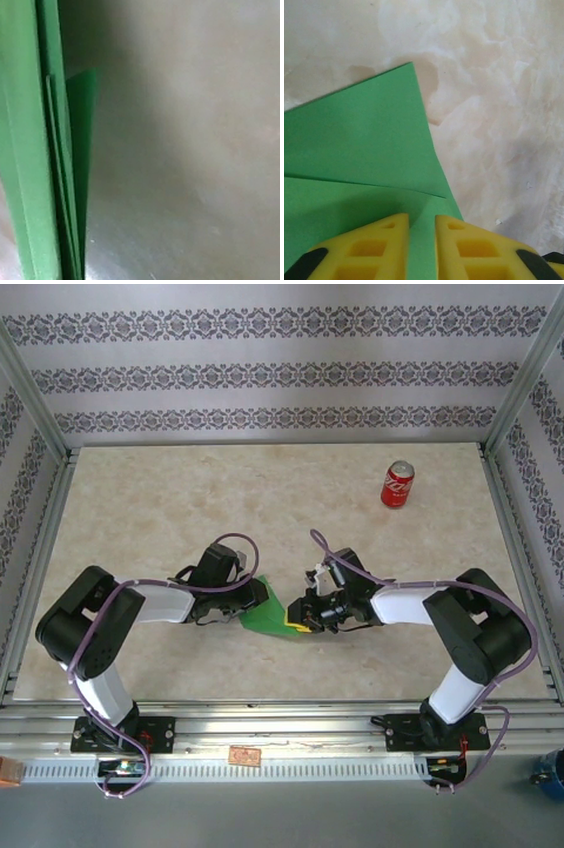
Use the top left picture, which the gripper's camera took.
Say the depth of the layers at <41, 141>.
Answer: Along the camera's viewing axis, the layers at <41, 141> is 4.2 in out.
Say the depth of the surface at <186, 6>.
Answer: Along the camera's viewing axis, the surface at <186, 6> is 3.2 in out.
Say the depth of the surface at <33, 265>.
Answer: Along the camera's viewing axis, the surface at <33, 265> is 5.8 in out.
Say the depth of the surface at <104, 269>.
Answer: Along the camera's viewing axis, the surface at <104, 269> is 5.2 in out.
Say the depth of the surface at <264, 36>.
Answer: Along the camera's viewing axis, the surface at <264, 36> is 2.9 in out.
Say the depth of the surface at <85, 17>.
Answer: Along the camera's viewing axis, the surface at <85, 17> is 4.0 in out.
